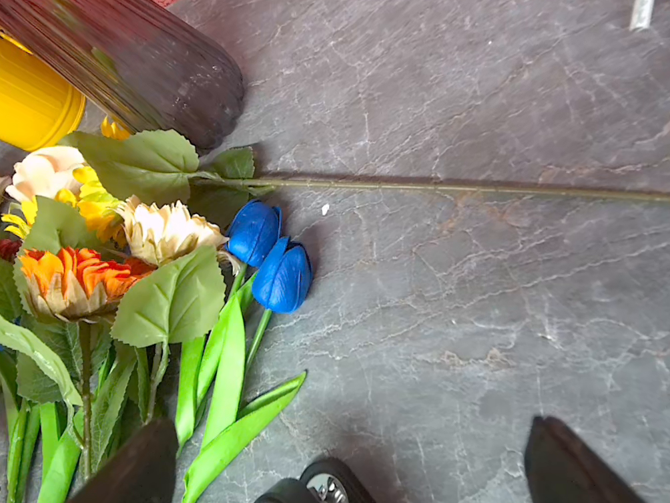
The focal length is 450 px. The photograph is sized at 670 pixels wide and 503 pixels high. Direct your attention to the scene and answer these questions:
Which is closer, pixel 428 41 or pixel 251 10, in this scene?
pixel 428 41

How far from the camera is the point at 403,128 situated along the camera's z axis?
29.5 centimetres

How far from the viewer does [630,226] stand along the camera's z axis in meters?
0.218

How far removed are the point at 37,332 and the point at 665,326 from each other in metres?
0.361

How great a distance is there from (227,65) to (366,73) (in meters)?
0.120

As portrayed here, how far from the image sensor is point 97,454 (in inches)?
11.99

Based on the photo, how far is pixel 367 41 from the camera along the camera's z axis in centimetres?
33.0

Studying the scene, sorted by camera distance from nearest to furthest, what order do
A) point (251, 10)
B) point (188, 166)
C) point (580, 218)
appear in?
point (580, 218)
point (188, 166)
point (251, 10)

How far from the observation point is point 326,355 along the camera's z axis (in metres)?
0.283

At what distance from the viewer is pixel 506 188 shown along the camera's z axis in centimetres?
25.0

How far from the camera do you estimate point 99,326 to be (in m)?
0.319

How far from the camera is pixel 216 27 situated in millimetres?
428

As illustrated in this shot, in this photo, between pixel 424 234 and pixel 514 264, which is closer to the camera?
pixel 514 264

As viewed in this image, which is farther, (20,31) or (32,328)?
(32,328)

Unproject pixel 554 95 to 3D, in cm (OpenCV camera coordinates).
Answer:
(12.8, -8.5, 25.0)

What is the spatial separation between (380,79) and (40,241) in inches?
10.46

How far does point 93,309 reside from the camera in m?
0.289

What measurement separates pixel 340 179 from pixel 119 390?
19.7 centimetres

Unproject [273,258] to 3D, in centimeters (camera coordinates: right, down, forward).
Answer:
(-3.8, 0.2, 27.9)

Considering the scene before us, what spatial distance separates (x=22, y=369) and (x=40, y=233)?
4.03 inches

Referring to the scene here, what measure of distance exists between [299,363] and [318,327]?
2.3 centimetres

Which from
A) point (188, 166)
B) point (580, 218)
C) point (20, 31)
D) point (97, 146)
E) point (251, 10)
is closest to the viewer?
point (580, 218)

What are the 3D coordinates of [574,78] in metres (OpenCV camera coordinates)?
(0.139, -0.094, 0.247)
